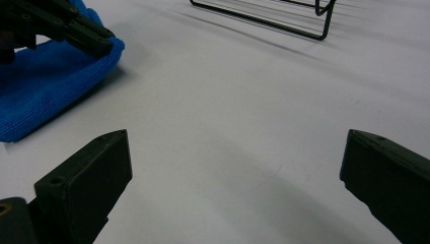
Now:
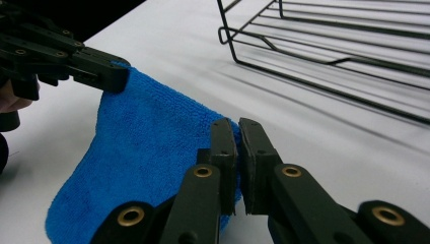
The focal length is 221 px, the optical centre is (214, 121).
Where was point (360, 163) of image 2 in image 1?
[266, 65]
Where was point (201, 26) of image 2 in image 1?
out of view
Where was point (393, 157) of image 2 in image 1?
[290, 60]
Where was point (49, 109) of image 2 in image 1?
hidden
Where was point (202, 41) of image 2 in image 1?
out of view
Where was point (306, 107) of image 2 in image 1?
[239, 33]
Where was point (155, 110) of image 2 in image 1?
moved
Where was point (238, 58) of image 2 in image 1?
[194, 1]
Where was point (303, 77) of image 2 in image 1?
[243, 14]
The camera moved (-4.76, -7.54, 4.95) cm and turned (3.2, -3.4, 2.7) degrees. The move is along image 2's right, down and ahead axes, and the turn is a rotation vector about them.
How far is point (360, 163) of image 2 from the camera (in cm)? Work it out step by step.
Match in image 1: (266, 65)
Lens distortion: small
With the camera's turn undone = (266, 65) rotated by (-3.2, 3.4, -2.7) degrees = (277, 75)
Disparity in y = 75 − 163 = -88 px
Pixels from centre = 75 − 121 = -46 px
Depth = (focal length × move down − pixels from centre × move ahead) ÷ disparity = (221 × (-7.54) − (-46) × 4.95) ÷ (-88) = (-1666.34 − (-227.7)) ÷ (-88) = -1438.64 ÷ (-88) = 16.3 cm
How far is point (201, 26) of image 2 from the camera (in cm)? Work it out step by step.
Match in image 1: out of view, so can't triangulate
Depth ≈ 36.6 cm
